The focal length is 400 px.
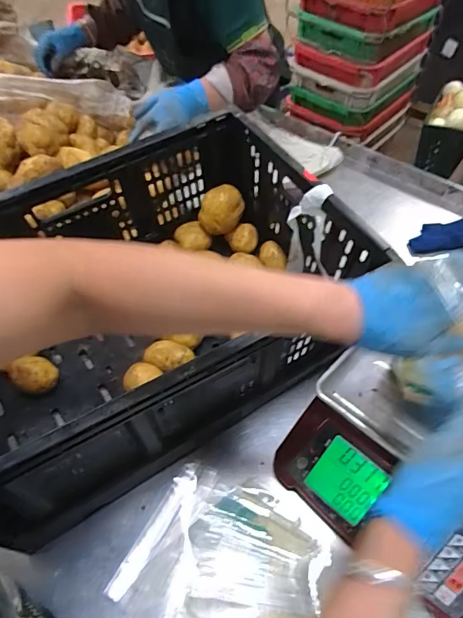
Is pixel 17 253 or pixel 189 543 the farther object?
pixel 189 543

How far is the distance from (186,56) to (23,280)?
3.071 feet

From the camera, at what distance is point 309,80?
1.77 metres

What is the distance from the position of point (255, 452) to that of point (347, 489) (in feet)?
0.49

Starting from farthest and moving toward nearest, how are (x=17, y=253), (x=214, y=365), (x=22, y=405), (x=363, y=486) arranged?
(x=22, y=405) > (x=363, y=486) > (x=214, y=365) > (x=17, y=253)

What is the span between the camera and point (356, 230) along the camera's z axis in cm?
57.7

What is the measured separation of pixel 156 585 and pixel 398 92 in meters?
2.07

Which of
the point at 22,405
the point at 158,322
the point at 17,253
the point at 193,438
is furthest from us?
the point at 22,405

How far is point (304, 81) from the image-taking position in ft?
5.86

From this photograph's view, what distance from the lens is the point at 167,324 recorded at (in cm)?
34.2

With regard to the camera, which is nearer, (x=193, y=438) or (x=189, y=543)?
(x=189, y=543)

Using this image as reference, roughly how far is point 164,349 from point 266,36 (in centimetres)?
75.0

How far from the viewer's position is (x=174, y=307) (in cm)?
33.3

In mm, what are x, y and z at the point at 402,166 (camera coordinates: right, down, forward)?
(410, -321, 963)

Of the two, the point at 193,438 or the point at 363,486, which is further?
the point at 193,438

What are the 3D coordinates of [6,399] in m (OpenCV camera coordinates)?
(-0.349, 0.153, 0.664)

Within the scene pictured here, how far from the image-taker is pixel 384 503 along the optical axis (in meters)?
0.25

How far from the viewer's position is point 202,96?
0.90 meters

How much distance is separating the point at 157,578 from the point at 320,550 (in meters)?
0.21

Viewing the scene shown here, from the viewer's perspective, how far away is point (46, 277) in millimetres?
305

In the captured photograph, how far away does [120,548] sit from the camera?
1.702 ft

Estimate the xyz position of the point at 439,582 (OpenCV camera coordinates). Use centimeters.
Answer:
(25.0, 33.0, 42.6)

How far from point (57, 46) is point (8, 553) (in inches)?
46.61
